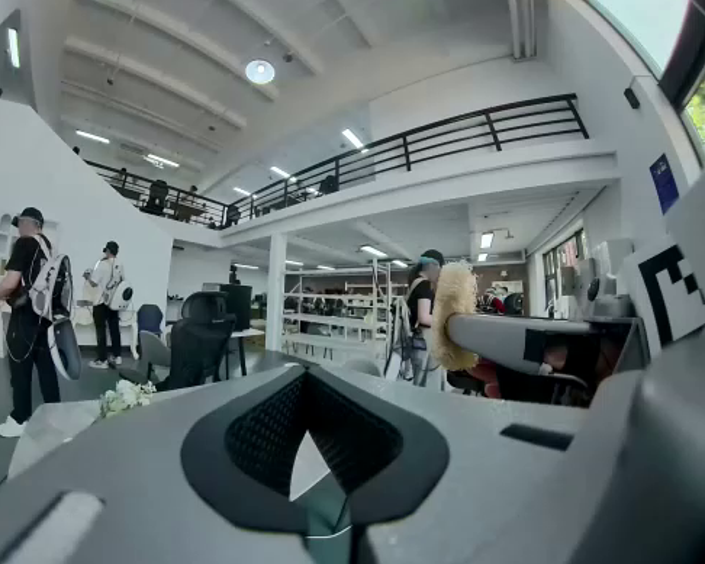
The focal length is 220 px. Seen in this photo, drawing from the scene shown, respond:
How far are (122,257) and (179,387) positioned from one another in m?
2.893

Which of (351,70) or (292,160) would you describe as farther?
(292,160)

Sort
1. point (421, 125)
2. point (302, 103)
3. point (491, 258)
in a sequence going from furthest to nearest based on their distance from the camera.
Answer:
point (491, 258), point (302, 103), point (421, 125)

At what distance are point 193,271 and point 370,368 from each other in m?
5.261

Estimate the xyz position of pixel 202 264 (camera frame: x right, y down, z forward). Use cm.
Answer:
(-384.2, -39.1, 477.6)

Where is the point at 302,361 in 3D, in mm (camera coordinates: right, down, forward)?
(-846, 1431, 3719)

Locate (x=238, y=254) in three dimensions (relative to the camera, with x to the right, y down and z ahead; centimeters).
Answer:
(-321.8, -75.6, 560.9)

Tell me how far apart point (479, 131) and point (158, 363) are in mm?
4596

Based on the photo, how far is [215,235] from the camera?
15.555ft

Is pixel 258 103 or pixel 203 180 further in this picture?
pixel 203 180

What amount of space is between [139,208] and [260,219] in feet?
9.160

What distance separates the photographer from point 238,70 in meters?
2.753

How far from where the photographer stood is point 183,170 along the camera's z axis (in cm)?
465.0

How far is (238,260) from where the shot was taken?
18.700ft

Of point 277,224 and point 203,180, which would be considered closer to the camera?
point 277,224

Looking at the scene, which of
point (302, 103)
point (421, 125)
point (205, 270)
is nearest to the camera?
point (421, 125)

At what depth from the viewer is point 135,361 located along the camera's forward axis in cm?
202.3

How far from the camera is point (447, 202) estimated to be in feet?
8.828

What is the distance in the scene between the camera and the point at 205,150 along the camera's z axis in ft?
14.772

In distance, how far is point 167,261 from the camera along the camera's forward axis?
281.3 cm

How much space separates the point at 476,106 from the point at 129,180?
6.800 metres

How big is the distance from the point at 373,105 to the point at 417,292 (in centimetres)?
382.3

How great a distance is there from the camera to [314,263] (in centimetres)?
583.6
